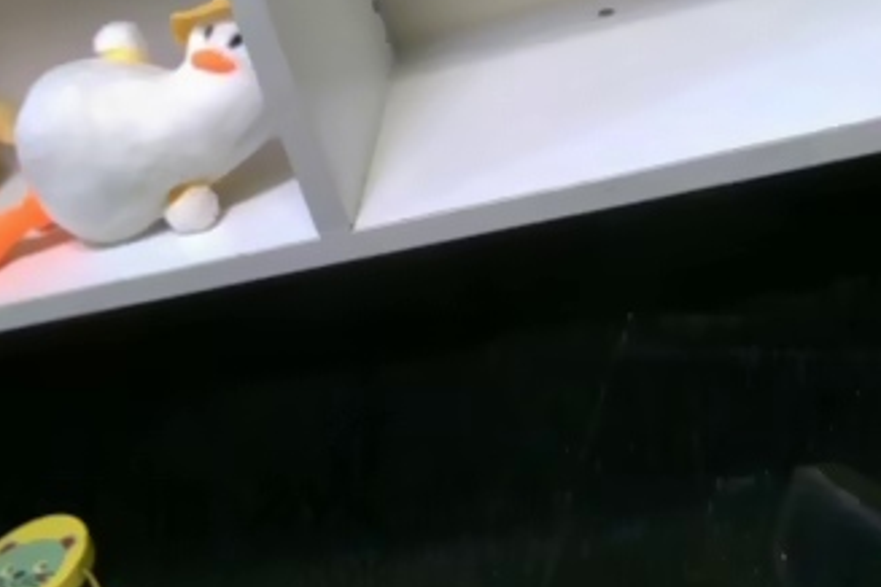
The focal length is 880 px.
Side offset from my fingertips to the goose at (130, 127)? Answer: left by 125 millimetres
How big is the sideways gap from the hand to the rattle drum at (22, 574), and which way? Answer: left by 143 millimetres
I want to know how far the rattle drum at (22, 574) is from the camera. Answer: 325 millimetres
